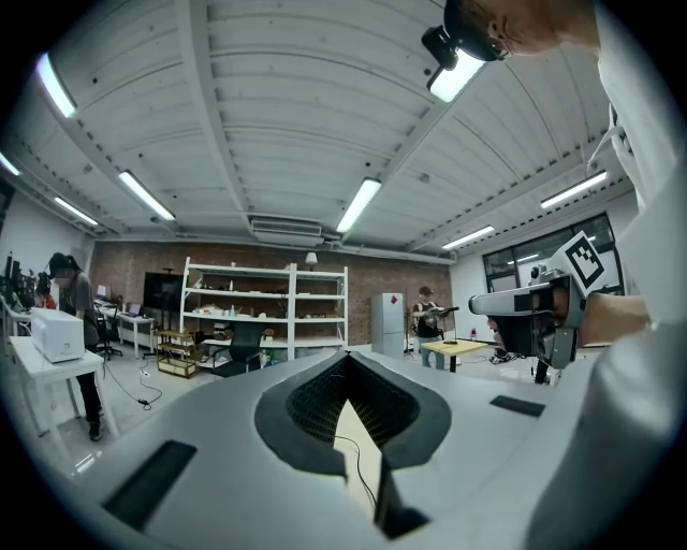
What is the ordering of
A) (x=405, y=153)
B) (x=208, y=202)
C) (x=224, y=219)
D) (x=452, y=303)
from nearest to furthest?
(x=405, y=153)
(x=208, y=202)
(x=224, y=219)
(x=452, y=303)

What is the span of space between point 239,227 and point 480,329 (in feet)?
21.433

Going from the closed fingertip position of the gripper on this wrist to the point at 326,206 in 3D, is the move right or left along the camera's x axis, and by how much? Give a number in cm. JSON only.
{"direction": "left", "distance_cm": 34.0}

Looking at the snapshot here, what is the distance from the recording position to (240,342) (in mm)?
1836

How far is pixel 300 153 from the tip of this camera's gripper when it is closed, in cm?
200.8

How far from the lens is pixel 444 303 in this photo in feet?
14.853

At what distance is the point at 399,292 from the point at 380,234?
5.191ft

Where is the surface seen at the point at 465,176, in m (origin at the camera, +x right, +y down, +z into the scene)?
(1.578, -1.279, 1.688)

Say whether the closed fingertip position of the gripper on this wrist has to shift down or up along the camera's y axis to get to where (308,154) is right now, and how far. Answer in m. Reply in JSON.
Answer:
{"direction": "up", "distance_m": 1.352}

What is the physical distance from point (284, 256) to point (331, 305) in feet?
4.682

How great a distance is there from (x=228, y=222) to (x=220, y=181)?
1.157 m

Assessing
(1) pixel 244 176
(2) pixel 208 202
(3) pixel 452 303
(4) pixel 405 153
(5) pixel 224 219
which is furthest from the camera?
(3) pixel 452 303

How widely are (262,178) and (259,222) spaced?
848mm

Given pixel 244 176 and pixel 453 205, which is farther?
pixel 453 205

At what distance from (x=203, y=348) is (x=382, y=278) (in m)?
4.029

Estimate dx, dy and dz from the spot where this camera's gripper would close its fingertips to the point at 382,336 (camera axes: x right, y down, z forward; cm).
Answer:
(72.0, 126.4, 302.3)

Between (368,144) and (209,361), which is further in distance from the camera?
(209,361)

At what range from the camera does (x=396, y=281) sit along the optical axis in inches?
160.77

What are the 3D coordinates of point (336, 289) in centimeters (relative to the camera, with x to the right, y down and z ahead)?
(-22.7, 37.2, 348.5)

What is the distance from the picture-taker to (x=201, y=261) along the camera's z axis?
266.0 centimetres

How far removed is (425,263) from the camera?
4.579m

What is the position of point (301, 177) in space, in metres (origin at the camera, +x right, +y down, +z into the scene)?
(-0.590, -1.219, 1.869)

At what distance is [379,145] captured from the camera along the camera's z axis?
4.661ft

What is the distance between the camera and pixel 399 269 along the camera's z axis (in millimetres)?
4200

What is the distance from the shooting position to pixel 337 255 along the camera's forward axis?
145.64 inches

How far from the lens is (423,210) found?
8.468 ft

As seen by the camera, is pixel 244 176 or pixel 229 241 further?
pixel 229 241
